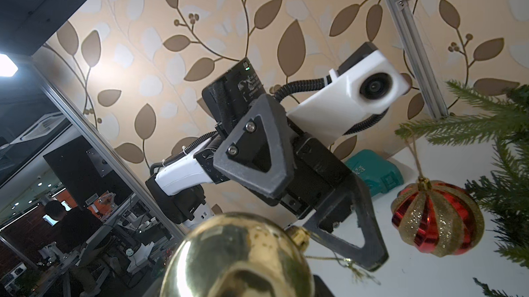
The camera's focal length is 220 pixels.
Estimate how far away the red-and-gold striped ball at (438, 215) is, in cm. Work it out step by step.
Physical span: about 7.2 cm
Edges: (427, 252), (448, 183)
Apparent span = sqrt((448 - 427)^2 + (252 - 183)^2) = 72 px
Distance from the camera = focal length * physical span / apparent span = 220 * 7.2 / 72 = 22.0 cm
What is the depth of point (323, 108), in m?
0.201
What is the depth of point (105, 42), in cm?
69.1
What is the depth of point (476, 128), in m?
0.208
